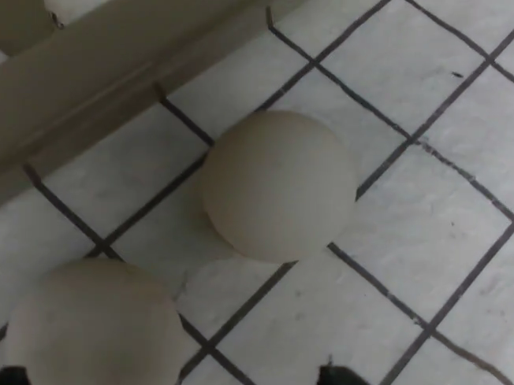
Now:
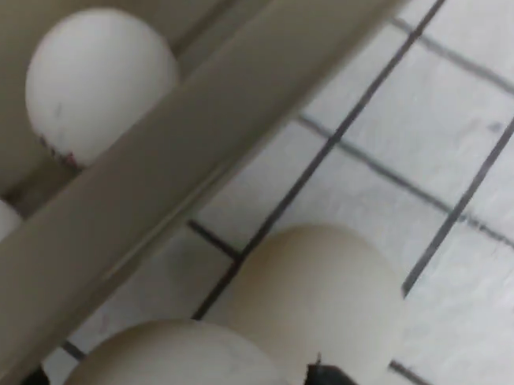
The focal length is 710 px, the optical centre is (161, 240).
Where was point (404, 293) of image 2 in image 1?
[357, 196]
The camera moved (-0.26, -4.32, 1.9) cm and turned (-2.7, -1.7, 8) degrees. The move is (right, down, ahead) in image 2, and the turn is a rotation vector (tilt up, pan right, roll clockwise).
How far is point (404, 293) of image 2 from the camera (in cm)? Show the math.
In image 1: (357, 196)
Lens distortion: small
Corrected for the turn = (357, 196) rotated by (2.7, 1.7, -8) degrees = (370, 133)
Parallax in y = 133 - 293 = -160 px
Pixels from centre = 133 - 240 = -107 px
Depth = (focal length * move down - pixels from centre * move ahead) / parallax = (710 * (-4.32) - (-107) * 1.9) / (-160) = (-3067.2 - (-203.3)) / (-160) = -2863.9 / (-160) = 17.9 cm
